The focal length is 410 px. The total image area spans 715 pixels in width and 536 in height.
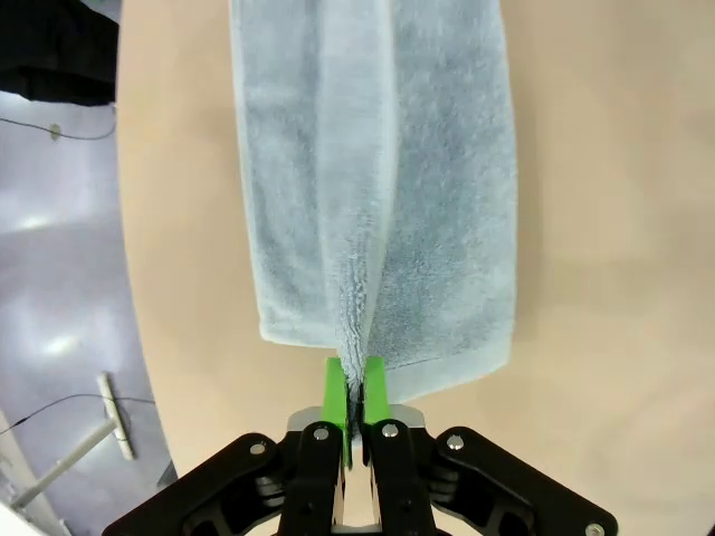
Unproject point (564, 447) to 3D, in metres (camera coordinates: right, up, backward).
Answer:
(0.160, -0.132, -0.262)

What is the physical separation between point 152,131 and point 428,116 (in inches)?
8.06

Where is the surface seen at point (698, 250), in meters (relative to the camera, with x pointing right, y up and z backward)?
(0.235, 0.017, -0.205)

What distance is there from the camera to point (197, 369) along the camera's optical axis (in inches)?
12.42

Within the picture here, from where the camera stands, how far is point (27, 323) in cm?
167.8

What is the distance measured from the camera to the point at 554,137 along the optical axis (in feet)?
0.702

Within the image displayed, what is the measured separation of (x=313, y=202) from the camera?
255 mm

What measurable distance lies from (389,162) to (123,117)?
0.725 feet

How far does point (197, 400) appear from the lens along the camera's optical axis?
1.066 ft

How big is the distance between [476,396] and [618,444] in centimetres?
13.3

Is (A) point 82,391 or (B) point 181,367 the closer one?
(B) point 181,367

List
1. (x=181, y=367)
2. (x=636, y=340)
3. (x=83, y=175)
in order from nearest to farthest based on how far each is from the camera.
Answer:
(x=636, y=340) < (x=181, y=367) < (x=83, y=175)

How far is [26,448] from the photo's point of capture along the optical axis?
211.2cm

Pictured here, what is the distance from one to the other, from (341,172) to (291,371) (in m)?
0.149

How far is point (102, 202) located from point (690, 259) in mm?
1695

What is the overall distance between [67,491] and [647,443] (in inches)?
130.68

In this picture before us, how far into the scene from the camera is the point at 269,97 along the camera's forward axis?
24.2cm

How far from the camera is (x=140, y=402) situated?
159.1 cm

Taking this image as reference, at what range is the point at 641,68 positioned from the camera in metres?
0.187

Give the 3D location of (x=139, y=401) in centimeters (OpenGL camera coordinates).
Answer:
(-97.7, -57.0, -159.3)

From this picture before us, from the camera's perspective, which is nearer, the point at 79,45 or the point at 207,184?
the point at 207,184

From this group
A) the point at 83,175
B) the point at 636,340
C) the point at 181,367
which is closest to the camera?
the point at 636,340

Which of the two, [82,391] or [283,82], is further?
[82,391]
